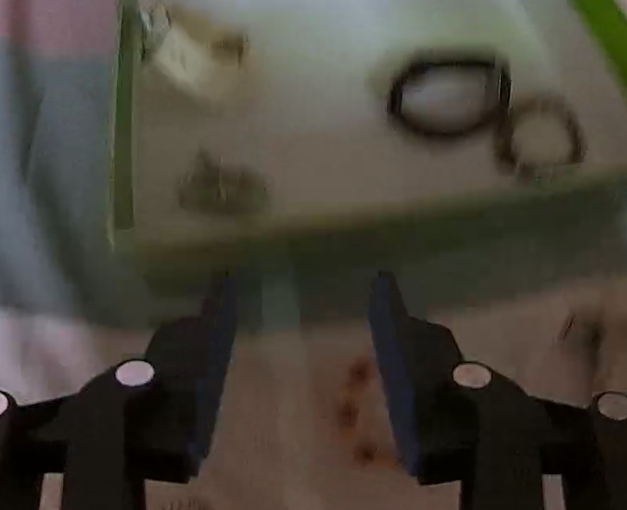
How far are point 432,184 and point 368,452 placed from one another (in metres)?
0.134

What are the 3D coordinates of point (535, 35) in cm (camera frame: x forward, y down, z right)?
(29.0, -14.6, 15.8)

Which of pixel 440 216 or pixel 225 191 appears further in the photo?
pixel 225 191

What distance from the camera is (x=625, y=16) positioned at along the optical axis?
0.709ft

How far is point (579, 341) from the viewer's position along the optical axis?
0.224m

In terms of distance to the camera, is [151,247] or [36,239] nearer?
[151,247]

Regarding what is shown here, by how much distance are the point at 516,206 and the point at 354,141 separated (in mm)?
95

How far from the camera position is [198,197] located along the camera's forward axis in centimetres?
22.3

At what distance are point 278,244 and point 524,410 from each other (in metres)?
0.108

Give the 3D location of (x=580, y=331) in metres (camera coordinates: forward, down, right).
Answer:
(0.226, 0.046, 0.138)

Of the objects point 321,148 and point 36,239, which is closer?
point 36,239

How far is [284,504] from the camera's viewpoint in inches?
7.36

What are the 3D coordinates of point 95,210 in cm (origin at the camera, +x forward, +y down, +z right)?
(21.7, -1.8, -10.4)

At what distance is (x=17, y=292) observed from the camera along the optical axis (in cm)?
19.7

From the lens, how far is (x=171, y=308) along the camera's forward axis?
0.208 m

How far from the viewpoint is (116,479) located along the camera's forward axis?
0.061 metres

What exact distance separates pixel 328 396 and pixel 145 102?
0.562 feet

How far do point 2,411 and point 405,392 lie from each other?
0.070 m

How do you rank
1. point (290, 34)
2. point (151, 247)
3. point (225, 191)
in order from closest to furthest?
point (151, 247) < point (225, 191) < point (290, 34)

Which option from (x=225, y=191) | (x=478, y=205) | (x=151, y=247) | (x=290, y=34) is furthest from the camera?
(x=290, y=34)

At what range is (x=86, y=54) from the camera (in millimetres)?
244

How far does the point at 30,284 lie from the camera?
0.654 feet

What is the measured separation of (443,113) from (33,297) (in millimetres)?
232
